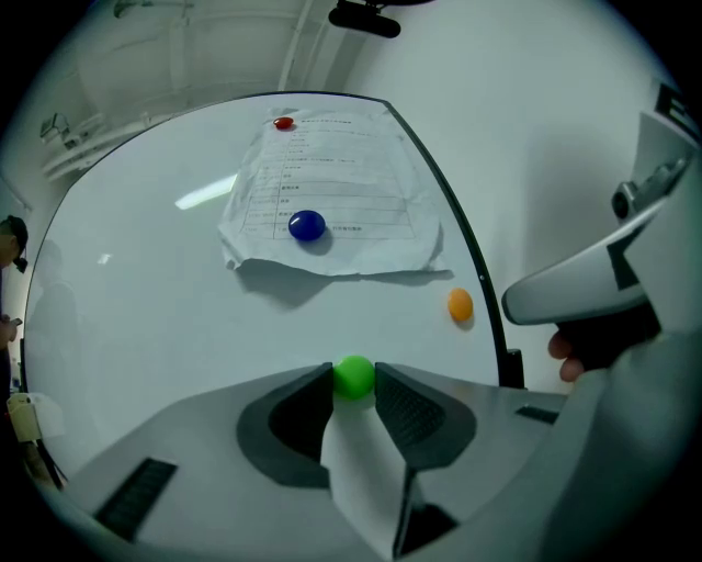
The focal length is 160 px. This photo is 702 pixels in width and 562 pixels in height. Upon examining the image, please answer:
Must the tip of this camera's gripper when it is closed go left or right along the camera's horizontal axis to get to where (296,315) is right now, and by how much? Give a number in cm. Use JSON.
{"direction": "left", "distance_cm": 4.6}

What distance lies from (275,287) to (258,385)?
0.249 ft

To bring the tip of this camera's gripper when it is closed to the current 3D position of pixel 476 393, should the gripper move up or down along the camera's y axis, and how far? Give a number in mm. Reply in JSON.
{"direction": "down", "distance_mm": 54}

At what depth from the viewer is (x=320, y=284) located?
12.0cm

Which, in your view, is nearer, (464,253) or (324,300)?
(324,300)

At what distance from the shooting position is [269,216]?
12.8 centimetres

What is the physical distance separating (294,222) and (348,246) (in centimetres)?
4.7

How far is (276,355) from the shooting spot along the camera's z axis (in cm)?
10.0

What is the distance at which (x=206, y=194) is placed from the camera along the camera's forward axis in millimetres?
124

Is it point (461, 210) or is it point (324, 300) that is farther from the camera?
point (461, 210)

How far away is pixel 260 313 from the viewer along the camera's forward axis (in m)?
0.105

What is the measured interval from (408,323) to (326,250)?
86 millimetres

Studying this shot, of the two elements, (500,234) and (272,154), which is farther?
(500,234)

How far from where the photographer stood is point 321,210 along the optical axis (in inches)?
5.50

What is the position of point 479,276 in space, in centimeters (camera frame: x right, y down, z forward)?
(14.1, -0.6, 15.7)

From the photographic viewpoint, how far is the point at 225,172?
5.33 inches

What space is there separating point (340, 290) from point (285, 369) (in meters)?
0.067

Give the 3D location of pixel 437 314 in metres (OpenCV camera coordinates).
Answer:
(0.073, 0.028, 0.132)

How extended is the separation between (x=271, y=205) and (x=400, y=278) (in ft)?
0.426

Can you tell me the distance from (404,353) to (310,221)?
125 millimetres

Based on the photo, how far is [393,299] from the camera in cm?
12.8

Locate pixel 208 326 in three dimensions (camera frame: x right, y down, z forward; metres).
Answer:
(-0.102, 0.032, 0.094)

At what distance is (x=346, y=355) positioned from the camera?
10.9 cm

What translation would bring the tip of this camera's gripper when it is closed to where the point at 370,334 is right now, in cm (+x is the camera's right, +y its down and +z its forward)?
(0.5, -1.5, 0.6)

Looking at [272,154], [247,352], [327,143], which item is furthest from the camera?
[327,143]

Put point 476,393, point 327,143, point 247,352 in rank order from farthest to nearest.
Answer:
1. point 327,143
2. point 476,393
3. point 247,352

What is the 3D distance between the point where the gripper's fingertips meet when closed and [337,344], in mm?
21
